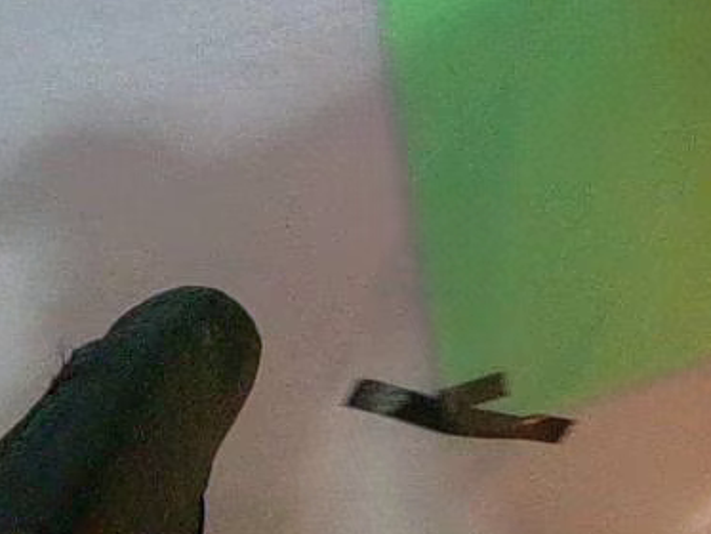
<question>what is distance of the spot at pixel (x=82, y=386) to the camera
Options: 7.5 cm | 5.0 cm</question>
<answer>7.5 cm</answer>
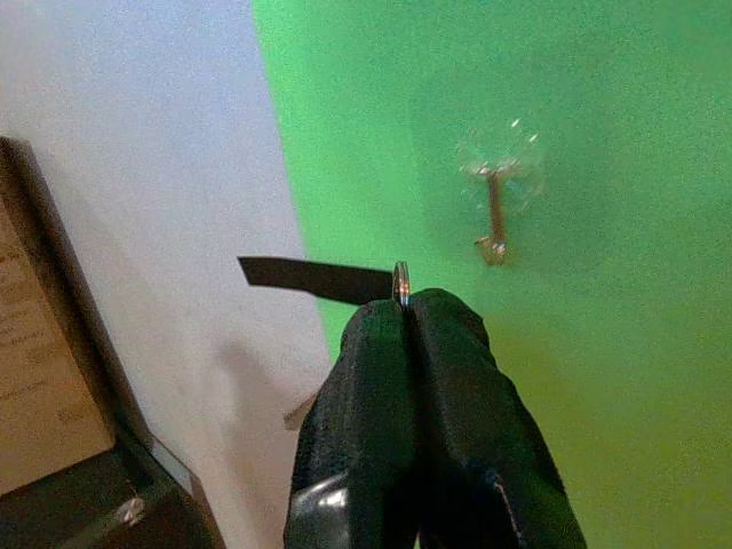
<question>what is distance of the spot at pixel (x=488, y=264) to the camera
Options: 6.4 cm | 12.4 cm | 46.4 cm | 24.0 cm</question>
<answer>12.4 cm</answer>
